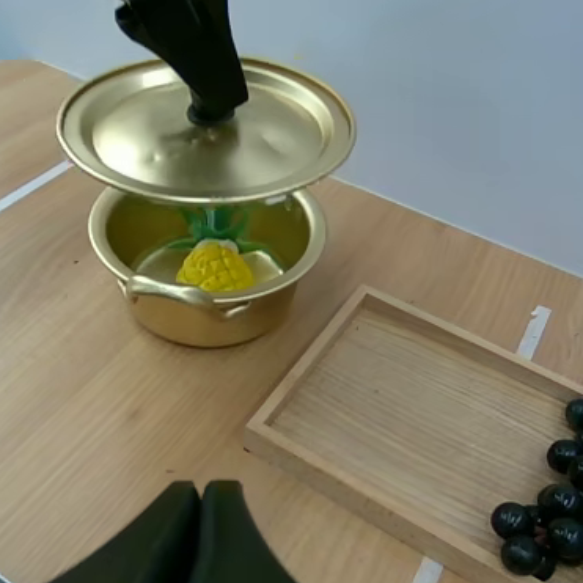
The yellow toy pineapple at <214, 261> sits 419 millimetres from the camera.
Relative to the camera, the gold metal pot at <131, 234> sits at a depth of 467 millimetres.
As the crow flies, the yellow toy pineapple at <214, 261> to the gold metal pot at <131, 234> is 88 millimetres.
